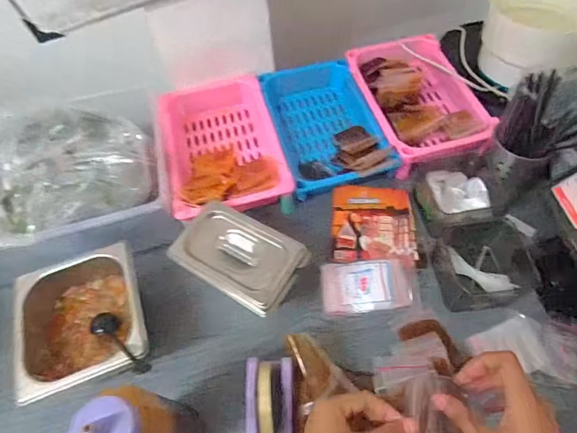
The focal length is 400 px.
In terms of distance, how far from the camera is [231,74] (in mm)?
796

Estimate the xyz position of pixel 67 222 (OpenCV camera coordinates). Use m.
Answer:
(-0.308, 0.008, 0.571)

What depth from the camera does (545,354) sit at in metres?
0.565

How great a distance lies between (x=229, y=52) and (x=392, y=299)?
0.537 metres

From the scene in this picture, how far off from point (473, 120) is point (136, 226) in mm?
639

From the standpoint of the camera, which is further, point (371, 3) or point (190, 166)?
point (371, 3)

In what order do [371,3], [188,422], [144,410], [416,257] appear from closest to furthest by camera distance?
[144,410] < [188,422] < [416,257] < [371,3]

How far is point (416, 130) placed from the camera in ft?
2.351

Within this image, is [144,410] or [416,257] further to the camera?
[416,257]

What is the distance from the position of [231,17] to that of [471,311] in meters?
0.633

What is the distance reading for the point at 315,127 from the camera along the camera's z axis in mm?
816

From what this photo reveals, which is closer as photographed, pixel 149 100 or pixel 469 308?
pixel 469 308

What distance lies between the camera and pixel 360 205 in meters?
0.691

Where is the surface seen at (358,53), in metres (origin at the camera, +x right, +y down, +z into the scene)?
(0.146, -0.337, 0.828)

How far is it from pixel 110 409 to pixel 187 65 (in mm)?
605

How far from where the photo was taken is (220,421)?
0.545m

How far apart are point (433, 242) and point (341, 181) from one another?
179mm

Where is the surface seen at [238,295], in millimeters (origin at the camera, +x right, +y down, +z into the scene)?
(-66, 105, 537)

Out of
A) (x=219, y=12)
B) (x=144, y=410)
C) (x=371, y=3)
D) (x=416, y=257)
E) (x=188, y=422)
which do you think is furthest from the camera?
(x=371, y=3)

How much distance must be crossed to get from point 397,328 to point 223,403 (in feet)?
0.880

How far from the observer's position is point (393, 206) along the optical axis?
0.681 m

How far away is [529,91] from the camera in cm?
54.3

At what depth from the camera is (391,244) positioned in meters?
0.648
